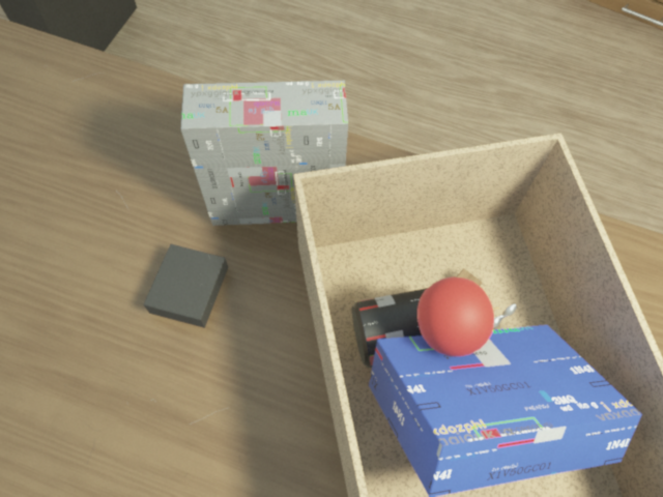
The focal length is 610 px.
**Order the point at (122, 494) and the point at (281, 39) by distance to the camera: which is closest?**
point at (122, 494)

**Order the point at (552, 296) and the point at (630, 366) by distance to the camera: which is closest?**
point at (630, 366)

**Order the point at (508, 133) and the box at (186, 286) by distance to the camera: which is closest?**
box at (186, 286)

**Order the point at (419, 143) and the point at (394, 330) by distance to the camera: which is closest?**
point at (394, 330)

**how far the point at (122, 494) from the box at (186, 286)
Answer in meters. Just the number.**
0.234

